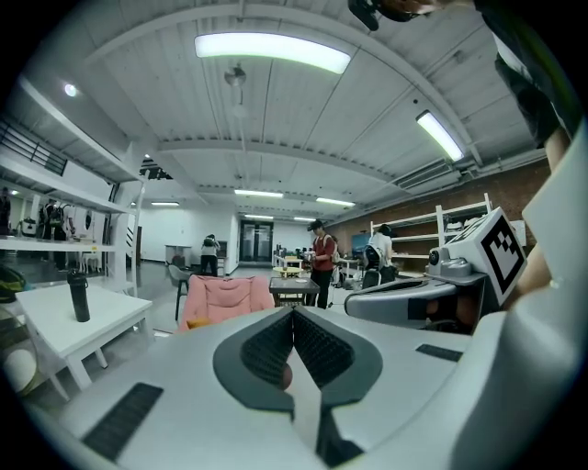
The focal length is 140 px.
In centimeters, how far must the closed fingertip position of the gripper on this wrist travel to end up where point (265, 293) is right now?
115.6

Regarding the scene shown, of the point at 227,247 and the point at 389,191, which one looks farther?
the point at 227,247

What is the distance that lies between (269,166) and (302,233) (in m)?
3.395

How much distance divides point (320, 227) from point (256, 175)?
2362 mm

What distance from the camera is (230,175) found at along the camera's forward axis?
3498 mm

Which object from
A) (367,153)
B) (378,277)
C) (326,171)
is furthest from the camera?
(326,171)

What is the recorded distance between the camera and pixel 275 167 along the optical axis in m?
3.127

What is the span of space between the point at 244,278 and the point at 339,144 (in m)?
2.647

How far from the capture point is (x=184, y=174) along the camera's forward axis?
120.73 inches

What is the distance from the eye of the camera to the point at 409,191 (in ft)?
10.277

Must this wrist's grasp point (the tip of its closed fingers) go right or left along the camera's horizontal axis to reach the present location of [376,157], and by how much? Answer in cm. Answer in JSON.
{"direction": "right", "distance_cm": 169.7}

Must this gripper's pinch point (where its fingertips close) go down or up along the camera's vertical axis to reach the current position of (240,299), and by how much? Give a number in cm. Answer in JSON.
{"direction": "down", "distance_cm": 50.6}

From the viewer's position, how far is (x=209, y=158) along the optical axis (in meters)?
2.641

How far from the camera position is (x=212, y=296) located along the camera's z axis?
1.016 metres

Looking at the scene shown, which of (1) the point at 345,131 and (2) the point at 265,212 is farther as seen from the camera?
(2) the point at 265,212

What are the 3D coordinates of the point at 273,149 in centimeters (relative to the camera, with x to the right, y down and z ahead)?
(-37.9, -159.9, 233.1)

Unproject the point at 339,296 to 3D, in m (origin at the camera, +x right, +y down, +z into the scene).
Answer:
(1.184, 1.577, 3.387)

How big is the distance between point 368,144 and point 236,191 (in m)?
3.234

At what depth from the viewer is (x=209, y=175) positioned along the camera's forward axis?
3.417 meters

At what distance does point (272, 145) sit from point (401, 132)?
226.5cm

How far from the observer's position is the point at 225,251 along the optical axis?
16.749 ft

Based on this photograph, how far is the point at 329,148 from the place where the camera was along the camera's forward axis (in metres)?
2.372

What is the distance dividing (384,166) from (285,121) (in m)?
2.393

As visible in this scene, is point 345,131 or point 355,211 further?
point 355,211

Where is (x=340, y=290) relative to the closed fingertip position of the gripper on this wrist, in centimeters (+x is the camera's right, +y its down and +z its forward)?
(135.8, 156.7, 374.7)

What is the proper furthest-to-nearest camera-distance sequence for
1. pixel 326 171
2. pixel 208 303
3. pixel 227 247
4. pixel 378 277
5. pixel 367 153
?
pixel 227 247, pixel 326 171, pixel 367 153, pixel 378 277, pixel 208 303

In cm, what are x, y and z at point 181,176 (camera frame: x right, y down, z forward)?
(-299.1, -157.3, 298.0)
